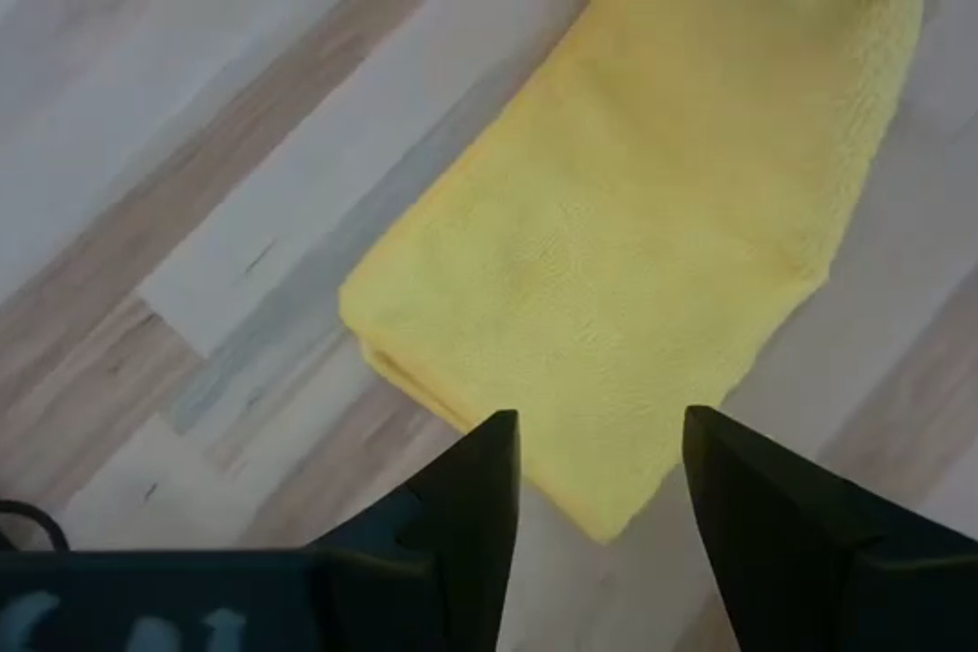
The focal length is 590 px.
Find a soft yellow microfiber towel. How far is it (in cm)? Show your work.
Pixel: (573, 292)
Edge pixels: (525, 88), (796, 303)
Apparent span = √((796 − 525)² + (303 − 88)²) = 346 px
Actual span ≈ 14.8 cm
Depth = focal length × actual span / apparent span = 590 × 14.8 / 346 = 25.2 cm
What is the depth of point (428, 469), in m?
0.08
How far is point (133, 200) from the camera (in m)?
0.25
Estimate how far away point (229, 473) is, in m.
0.24
